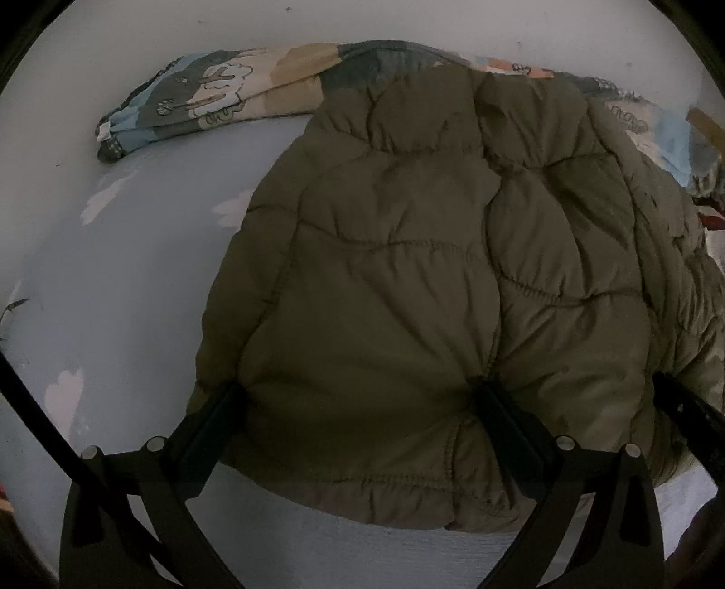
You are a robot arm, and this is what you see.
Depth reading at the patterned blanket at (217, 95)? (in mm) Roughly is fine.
373 mm
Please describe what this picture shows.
A wrist or gripper camera view shows black gripper fingers at an olive quilted item lying on a pale surface with light heart shapes, with a folded patterned cloth behind it.
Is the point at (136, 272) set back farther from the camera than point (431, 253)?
yes
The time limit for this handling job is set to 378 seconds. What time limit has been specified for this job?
378 seconds
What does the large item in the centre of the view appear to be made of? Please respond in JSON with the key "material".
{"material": "quilted, padded fabric"}
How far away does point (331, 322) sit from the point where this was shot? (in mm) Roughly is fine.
107 mm
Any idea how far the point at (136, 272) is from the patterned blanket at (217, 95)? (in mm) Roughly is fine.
395 mm
